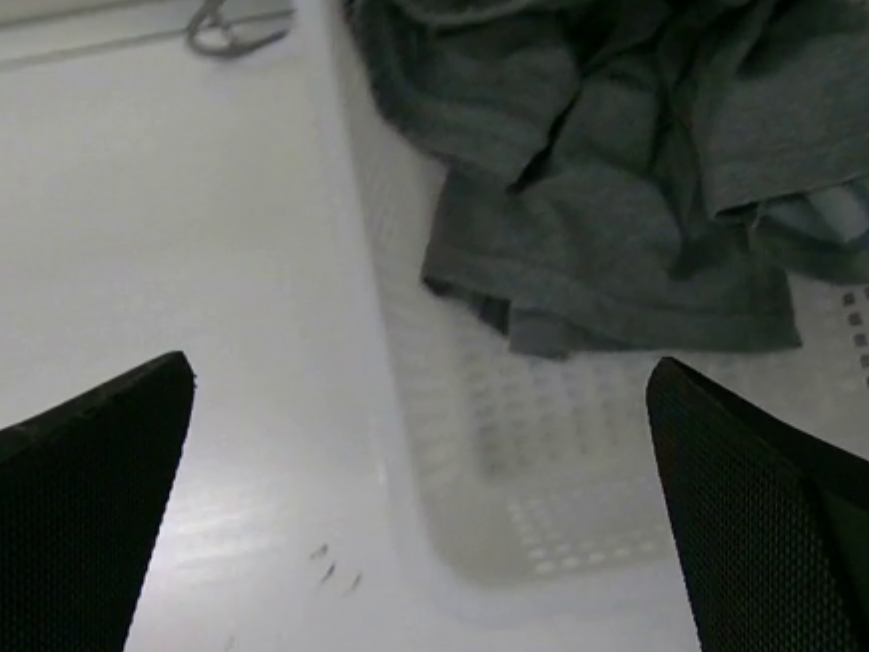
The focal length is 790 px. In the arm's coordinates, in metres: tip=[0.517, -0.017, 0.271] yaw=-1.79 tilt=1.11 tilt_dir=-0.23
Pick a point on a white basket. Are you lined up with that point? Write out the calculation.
White basket: pixel (521, 469)
Spot straight below the gripper: (422, 420)
Offset right in the picture: about 0.051 m
Offset up in the picture: about -0.020 m
Picture right, in the arm's axes = (cos(yaw), sin(yaw)) = (cos(-1.79), sin(-1.79)) = (-0.217, -0.976)
Picture up, in the arm's axes = (-sin(yaw), cos(yaw)) = (0.976, -0.217)
Move = offset right * picture right + offset up * picture up = 0.051 * (-0.217, -0.976) + (-0.020) * (0.976, -0.217) = (-0.031, -0.045) m
Goal = tip + move = (0.517, -0.017) + (-0.031, -0.045) = (0.486, -0.062) m
Distance to move = sqrt((-0.031)^2 + (-0.045)^2) = 0.055 m
Lined up (within 0.02 m)? 0.055 >= 0.02, so no
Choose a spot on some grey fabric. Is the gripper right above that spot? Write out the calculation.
Grey fabric: pixel (666, 130)
Spot straight below the gripper: (422, 420)
Offset right in the picture: about 0.126 m
Offset up in the picture: about 0.153 m
Picture right, in the arm's axes = (cos(yaw), sin(yaw)) = (cos(-1.79), sin(-1.79)) = (-0.217, -0.976)
Picture up, in the arm's axes = (-sin(yaw), cos(yaw)) = (0.976, -0.217)
Move = offset right * picture right + offset up * picture up = 0.126 * (-0.217, -0.976) + 0.153 * (0.976, -0.217) = (0.122, -0.156) m
Goal = tip + move = (0.517, -0.017) + (0.122, -0.156) = (0.639, -0.173) m
Distance to move = sqrt(0.122^2 + (-0.156)^2) = 0.198 m
Lined up (within 0.02 m)? 0.198 >= 0.02, so no
